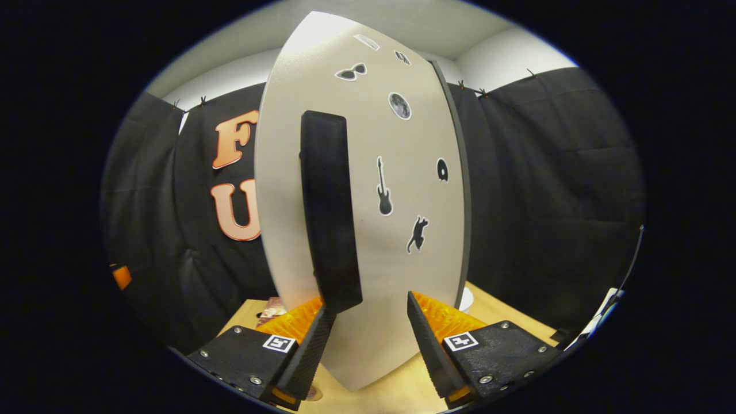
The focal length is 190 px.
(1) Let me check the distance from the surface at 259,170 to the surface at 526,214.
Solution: roughly 1.195 meters
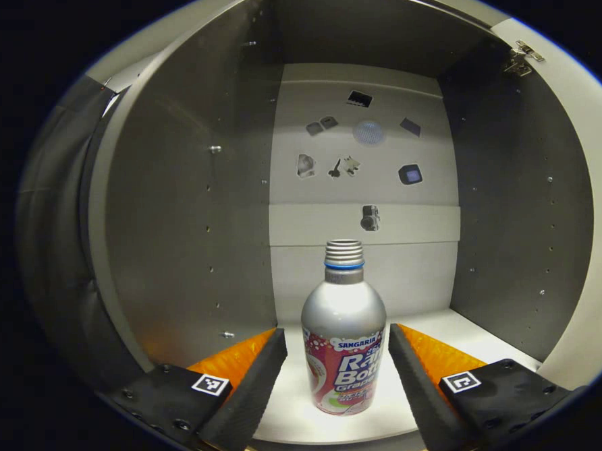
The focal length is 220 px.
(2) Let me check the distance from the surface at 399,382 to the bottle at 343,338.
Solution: roughly 0.154 meters
